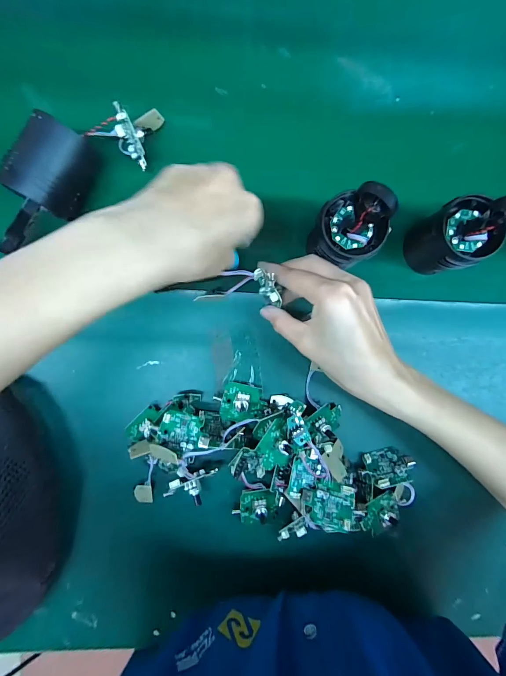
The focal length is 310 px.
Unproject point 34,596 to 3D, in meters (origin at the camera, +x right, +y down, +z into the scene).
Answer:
(-0.195, 0.231, 0.279)

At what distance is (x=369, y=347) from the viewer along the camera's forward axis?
217 mm

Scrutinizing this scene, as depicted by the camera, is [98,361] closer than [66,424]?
No

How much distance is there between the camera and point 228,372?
300 millimetres

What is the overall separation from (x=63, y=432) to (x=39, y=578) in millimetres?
124

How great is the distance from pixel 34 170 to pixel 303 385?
29.2 cm

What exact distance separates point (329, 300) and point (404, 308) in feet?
0.442

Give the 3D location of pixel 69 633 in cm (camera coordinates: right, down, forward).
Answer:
(-17.4, 27.9, 29.6)

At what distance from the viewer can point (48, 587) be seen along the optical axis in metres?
0.286

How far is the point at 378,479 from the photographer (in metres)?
0.293

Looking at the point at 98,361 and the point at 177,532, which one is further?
the point at 98,361

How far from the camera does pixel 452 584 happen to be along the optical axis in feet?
1.083

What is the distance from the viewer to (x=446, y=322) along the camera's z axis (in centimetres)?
31.7

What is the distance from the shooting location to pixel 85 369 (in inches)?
12.78

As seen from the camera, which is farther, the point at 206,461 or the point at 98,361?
the point at 98,361

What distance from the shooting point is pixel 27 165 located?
246mm

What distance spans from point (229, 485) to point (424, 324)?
251 millimetres

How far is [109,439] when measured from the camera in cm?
32.4

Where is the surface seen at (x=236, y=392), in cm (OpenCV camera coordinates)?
(-1.5, 5.1, 29.3)

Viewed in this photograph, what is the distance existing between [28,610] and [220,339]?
0.989 ft

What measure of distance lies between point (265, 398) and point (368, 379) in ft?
0.373
